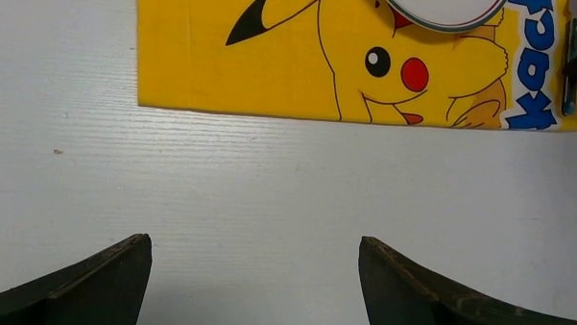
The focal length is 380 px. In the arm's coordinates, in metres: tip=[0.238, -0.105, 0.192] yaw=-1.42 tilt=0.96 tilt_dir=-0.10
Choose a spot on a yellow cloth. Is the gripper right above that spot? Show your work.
Yellow cloth: at (285, 42)
Spot straight below the gripper: (191, 228)
Gap right in the image ≈ 0.081 m
Gap up in the image ≈ 0.168 m
Image right, in the arm's axes = (cos(yaw), sin(yaw)) = (cos(-1.42), sin(-1.42)) = (0.150, -0.989)
Image up, in the arm's axes = (-sin(yaw), cos(yaw)) = (0.989, 0.150)
Move = gap right × image right + gap up × image up = 0.081 × (0.150, -0.989) + 0.168 × (0.989, 0.150) = (0.178, -0.055) m
Goal = tip + move = (0.238, -0.105) + (0.178, -0.055) = (0.416, -0.160) m
Distance to move = √(0.178² + (-0.055)²) = 0.186 m
Lined up (within 0.02 m)? 0.186 ≥ 0.02, so no
